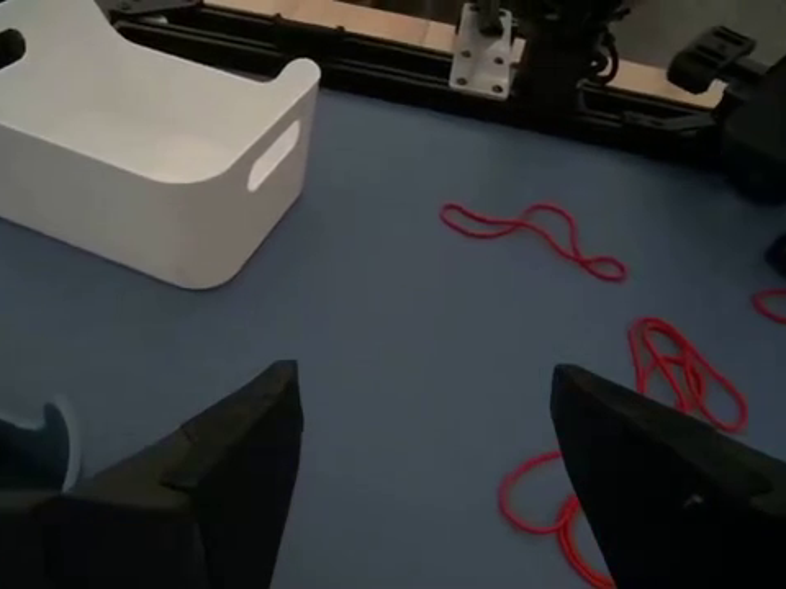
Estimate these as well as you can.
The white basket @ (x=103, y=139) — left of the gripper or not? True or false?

True

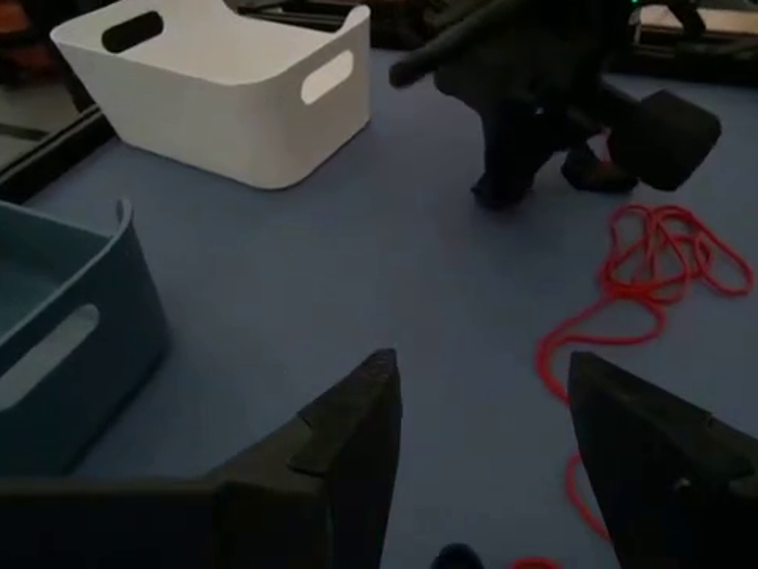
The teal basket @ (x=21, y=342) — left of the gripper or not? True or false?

True

